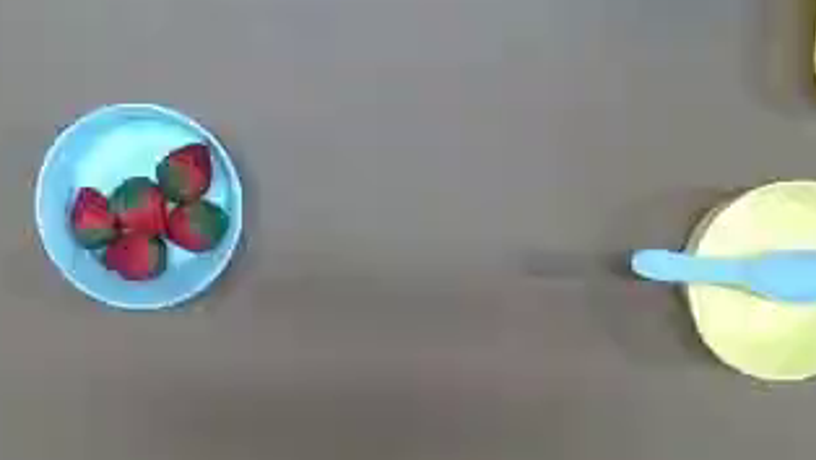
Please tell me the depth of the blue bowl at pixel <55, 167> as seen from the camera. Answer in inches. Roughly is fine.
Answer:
It's roughly 23 inches from the lens.
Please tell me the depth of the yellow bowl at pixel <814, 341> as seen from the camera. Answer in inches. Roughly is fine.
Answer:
It's roughly 24 inches from the lens.
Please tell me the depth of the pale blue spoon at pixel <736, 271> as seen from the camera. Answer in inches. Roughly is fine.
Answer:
It's roughly 23 inches from the lens.
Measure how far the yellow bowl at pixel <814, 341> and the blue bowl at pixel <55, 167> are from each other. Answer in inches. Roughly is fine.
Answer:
Around 18 inches, point to point.
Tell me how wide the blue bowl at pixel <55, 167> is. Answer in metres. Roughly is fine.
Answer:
I'd estimate 0.12 metres.
